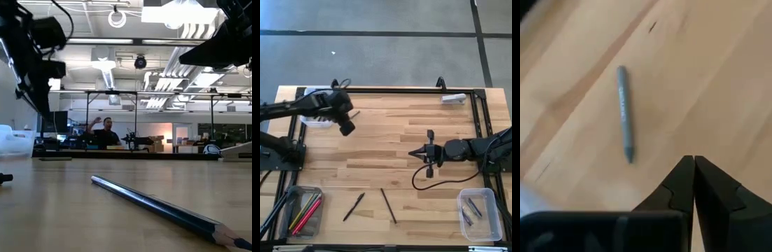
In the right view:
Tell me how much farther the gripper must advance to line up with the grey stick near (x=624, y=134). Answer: 0.10 m.
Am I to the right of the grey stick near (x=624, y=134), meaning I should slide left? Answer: Yes.
